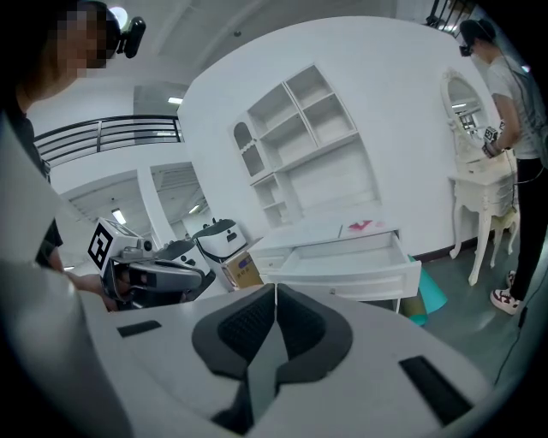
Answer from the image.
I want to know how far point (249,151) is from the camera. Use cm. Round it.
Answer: About 111 cm from the camera.
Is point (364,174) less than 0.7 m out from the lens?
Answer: No.
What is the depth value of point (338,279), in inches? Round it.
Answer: Depth: 16 in.
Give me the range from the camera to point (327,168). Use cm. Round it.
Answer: 105 cm, roughly.
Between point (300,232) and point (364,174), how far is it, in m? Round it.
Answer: Looks like 0.72 m.
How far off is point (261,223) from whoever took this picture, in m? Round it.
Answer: I'd estimate 1.69 m.
